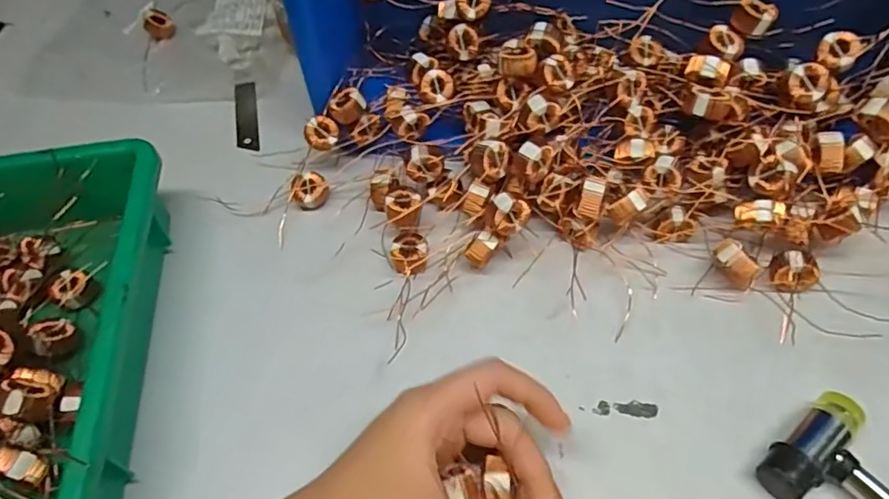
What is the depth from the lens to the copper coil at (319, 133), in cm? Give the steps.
Edge pixels: (303, 132), (339, 132)
Actual size across the view ≈ 2.6 cm
Apparent size = 339 - 303 = 36 px
Focal length ≈ 580 px
Distance = focal length × actual size / apparent size = 580 × 2.6 / 36 = 41.9 cm
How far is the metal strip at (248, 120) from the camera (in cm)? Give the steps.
Edge pixels: (244, 82), (249, 150)
Actual size across the view ≈ 5.5 cm
Apparent size = √((249 - 244)² + (150 - 82)²) = 68 px
Distance = focal length × actual size / apparent size = 580 × 5.5 / 68 = 46.9 cm
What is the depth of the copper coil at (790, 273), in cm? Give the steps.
Edge pixels: (768, 270), (819, 270)
Actual size across the view ≈ 3.0 cm
Apparent size = 819 - 768 = 51 px
Distance = focal length × actual size / apparent size = 580 × 3.0 / 51 = 34.1 cm
